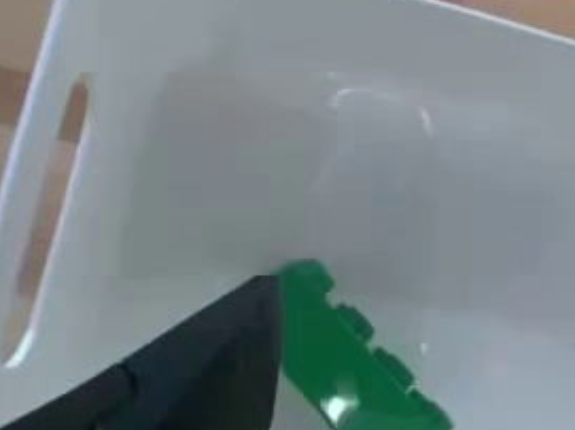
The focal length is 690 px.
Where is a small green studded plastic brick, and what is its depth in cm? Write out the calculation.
Location: (351, 375)
Opposite edges: (317, 410), (387, 352)
Size in pixels = sqrt((387 - 317)**2 + (410 - 352)**2) = 91 px
Actual size ~ 2.4 cm
Distance from the camera = focal length * actual size / size in pixels = 690 * 2.4 / 91 = 18.2 cm
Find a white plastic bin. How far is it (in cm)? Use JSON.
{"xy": [340, 121], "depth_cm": 21.2}
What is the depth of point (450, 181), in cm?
22.1
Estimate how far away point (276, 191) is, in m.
0.210
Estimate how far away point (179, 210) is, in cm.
20.3
